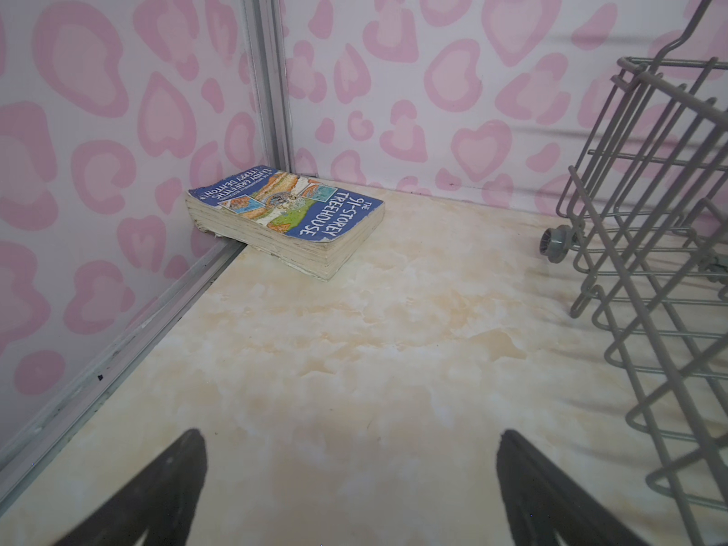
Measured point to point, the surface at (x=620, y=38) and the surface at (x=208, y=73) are 43.7 cm apart.
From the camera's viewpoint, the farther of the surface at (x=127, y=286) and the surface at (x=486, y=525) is the surface at (x=127, y=286).
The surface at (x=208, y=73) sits 33.6 cm from the camera.
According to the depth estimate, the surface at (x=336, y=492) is 17.4 cm from the camera.
